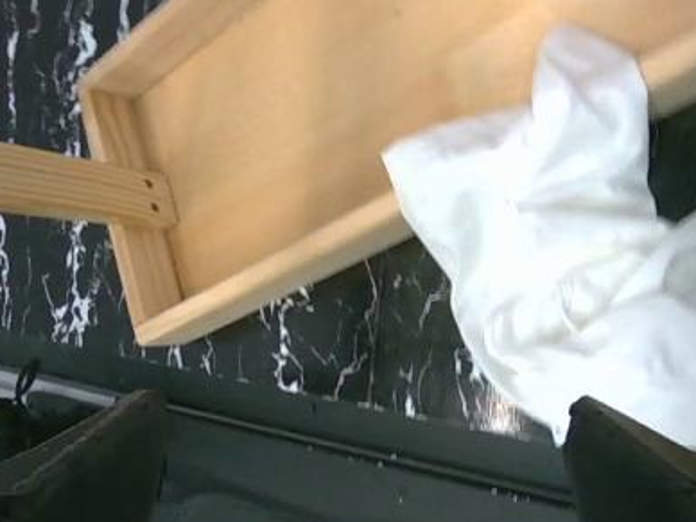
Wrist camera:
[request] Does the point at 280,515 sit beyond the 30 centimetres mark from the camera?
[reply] yes
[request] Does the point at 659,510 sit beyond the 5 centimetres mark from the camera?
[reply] yes
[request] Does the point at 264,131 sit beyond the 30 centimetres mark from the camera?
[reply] yes
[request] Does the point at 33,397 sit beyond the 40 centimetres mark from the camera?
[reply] yes
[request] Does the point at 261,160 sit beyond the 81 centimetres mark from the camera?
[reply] no
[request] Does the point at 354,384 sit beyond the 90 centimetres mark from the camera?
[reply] no
